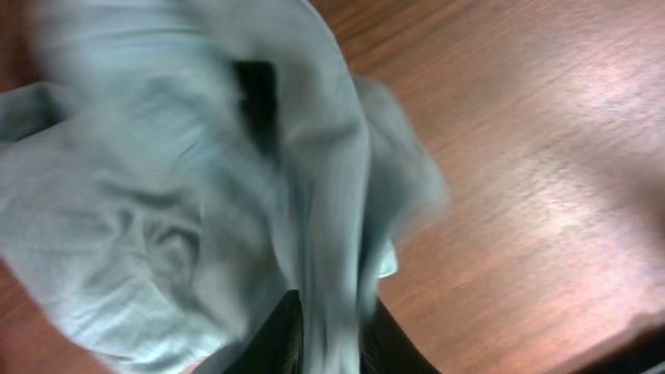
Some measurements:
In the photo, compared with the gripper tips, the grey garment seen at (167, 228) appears higher.
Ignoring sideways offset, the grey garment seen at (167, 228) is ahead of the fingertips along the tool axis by 0.120 m.
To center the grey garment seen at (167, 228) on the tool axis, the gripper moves 0.111 m to the left and 0.052 m down.
